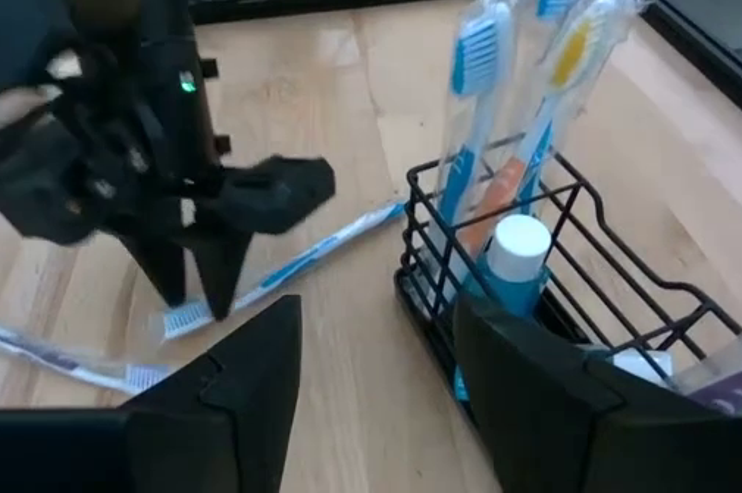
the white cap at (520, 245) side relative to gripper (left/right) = right
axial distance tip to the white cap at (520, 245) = 8.5 cm
